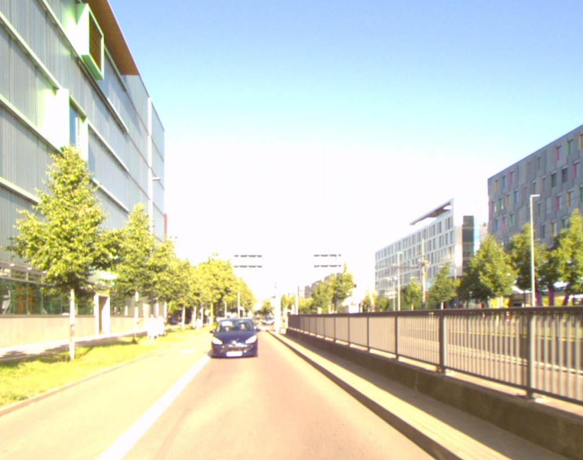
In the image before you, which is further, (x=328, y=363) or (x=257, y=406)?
(x=328, y=363)

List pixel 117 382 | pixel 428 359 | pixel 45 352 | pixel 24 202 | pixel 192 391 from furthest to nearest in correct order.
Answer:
pixel 24 202, pixel 45 352, pixel 117 382, pixel 192 391, pixel 428 359

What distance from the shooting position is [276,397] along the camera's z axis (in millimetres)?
9928

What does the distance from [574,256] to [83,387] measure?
59745 millimetres

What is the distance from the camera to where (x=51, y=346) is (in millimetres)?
23003

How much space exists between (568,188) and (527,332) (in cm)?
8421

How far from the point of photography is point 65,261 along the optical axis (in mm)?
14757

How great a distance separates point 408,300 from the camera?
6654 centimetres

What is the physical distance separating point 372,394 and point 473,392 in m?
2.55

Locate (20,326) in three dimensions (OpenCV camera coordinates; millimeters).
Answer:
(-12908, 4500, 22502)

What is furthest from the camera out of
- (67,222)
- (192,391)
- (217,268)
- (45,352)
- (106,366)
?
(217,268)

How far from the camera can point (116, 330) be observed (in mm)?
39453

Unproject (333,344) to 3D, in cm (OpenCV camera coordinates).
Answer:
(136, 402, 1745)

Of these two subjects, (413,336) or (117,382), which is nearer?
(413,336)

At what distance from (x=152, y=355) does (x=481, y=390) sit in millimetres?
16496

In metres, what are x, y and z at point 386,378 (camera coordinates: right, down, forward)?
(1.92, 3.08, 10.38)

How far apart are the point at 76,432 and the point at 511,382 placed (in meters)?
5.85

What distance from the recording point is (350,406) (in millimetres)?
8802

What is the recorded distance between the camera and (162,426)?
23.7 feet

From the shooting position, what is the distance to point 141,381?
1230 centimetres

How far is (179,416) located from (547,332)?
5562 millimetres

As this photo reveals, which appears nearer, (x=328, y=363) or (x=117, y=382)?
(x=117, y=382)

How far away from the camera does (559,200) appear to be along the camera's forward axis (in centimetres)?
8316
